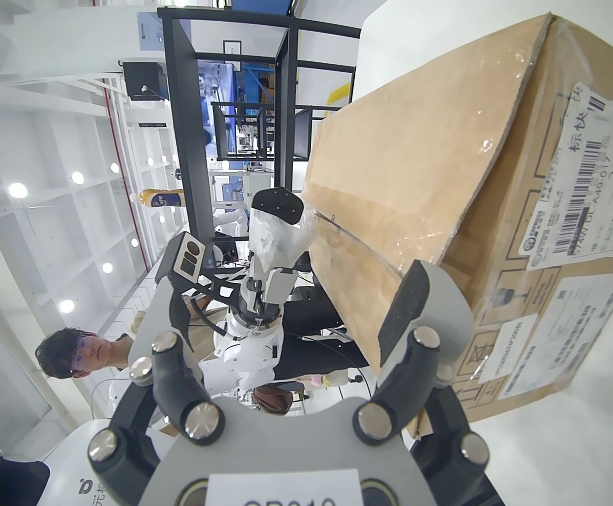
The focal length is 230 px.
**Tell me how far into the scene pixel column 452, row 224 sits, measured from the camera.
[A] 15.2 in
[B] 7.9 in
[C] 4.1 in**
[C]

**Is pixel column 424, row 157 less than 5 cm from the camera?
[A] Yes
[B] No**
[B]

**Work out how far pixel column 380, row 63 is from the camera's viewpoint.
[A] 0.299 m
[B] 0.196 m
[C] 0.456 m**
[C]

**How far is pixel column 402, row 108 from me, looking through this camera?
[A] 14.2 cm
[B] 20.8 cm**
[A]

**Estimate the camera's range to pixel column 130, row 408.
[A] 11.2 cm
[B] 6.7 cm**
[B]

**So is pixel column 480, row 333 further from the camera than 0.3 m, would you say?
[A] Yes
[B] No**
[B]

